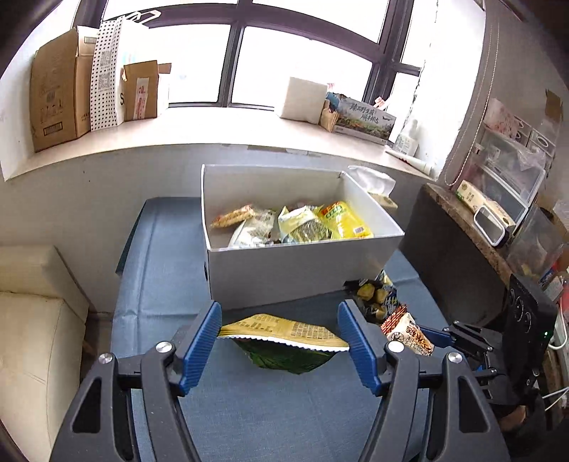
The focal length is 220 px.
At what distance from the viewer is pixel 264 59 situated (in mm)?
693

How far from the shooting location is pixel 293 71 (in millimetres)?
761

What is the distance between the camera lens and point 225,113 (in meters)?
0.665

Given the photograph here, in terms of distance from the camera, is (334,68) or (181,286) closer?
(181,286)

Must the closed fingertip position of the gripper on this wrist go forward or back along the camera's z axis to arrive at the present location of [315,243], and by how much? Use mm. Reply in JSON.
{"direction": "forward", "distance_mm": 113}

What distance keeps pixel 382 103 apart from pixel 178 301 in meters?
1.014

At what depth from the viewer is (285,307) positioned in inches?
12.29

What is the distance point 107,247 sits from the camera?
0.487m

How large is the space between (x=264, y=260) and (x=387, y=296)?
8.19 inches

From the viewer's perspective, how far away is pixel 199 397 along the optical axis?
0.639 feet

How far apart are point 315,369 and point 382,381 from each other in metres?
0.217

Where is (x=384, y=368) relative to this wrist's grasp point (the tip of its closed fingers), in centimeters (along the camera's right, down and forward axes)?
(4.0, 1.2, -6.3)

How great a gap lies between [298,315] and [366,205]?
23.6 centimetres

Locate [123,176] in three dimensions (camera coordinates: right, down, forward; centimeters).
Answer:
(-35.2, -15.7, 37.9)

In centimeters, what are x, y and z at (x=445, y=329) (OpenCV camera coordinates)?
(18.4, 9.4, 18.1)

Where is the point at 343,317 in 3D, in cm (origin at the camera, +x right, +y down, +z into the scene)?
(3.3, 3.8, 10.9)

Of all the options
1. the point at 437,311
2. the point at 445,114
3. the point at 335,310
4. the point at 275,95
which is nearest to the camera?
the point at 335,310

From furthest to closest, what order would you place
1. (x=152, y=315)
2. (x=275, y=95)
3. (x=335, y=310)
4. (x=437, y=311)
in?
1. (x=275, y=95)
2. (x=437, y=311)
3. (x=335, y=310)
4. (x=152, y=315)

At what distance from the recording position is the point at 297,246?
23.8cm

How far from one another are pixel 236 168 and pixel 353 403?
0.407m

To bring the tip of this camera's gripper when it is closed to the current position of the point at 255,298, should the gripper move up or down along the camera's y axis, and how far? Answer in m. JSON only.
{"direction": "down", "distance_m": 0.035}

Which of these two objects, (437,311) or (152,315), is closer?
(152,315)

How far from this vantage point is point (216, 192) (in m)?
0.378

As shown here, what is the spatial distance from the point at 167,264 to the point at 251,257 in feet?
0.596

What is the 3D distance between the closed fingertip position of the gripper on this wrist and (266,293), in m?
0.160

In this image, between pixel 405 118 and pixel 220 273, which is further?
pixel 405 118

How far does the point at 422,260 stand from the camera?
41.49 inches
